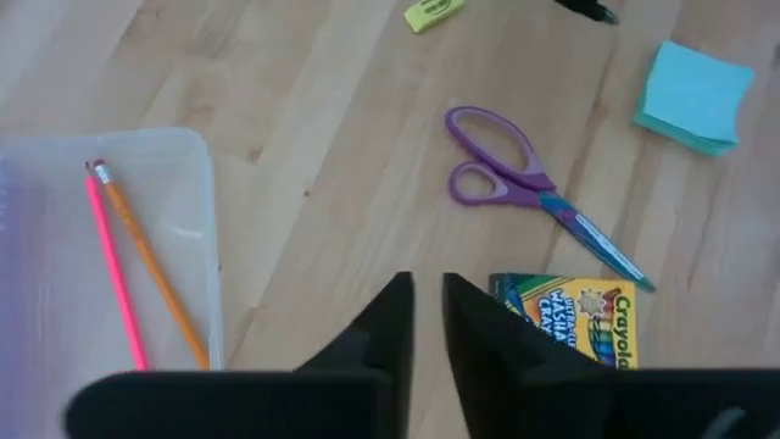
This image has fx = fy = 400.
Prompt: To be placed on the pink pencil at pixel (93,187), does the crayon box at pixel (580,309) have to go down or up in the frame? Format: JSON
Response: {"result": "up"}

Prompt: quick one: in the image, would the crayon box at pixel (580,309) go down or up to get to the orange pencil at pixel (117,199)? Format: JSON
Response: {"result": "up"}

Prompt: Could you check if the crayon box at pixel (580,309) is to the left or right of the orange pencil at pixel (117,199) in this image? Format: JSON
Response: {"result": "right"}

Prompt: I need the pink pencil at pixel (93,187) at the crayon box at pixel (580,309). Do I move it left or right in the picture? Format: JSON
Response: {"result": "right"}

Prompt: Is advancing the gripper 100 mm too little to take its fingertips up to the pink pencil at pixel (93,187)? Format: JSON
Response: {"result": true}

